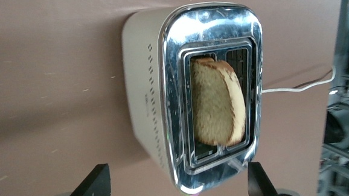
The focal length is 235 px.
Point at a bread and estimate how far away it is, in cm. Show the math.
Position in the image: (216, 101)
Edges: (216, 61), (221, 145)
Size in pixels = √((221 − 216)² + (145 − 61)²) = 84 px
True size ≈ 9.9 cm
Distance = focal length × true size / size in pixels = 235 × 9.9 / 84 = 27.7 cm
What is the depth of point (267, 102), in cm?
62.1
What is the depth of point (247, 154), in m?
0.347
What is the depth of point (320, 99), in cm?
75.7
